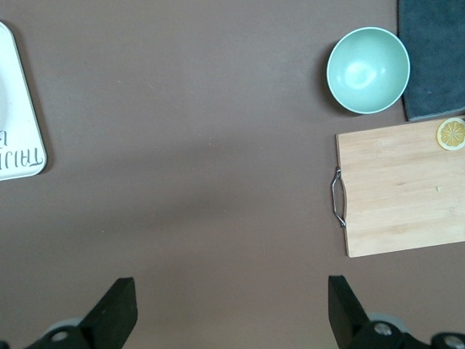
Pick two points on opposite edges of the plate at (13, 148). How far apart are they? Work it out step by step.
Physical size: about 23.9 cm
Edges: (14, 39), (14, 177)
Apparent size = 177 - 39 = 138 px
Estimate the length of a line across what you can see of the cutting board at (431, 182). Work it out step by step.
Physical size: about 23.7 cm
Edges: (424, 122), (440, 244)
Apparent size = sqrt((440 - 424)^2 + (244 - 122)^2) = 123 px
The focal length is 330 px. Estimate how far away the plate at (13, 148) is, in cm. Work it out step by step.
Depth = focal length * physical size / apparent size = 330 * 23.9 / 138 = 57.2 cm
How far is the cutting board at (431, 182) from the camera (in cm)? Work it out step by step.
Depth = focal length * physical size / apparent size = 330 * 23.7 / 123 = 63.6 cm
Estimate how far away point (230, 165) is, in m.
0.591
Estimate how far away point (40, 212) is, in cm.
59.9
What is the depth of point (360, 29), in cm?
51.1
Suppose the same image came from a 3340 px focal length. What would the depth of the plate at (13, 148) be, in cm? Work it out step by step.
Depth = focal length * physical size / apparent size = 3340 * 23.9 / 138 = 578.4 cm
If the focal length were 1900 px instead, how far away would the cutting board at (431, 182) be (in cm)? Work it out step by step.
Depth = focal length * physical size / apparent size = 1900 * 23.7 / 123 = 366.1 cm
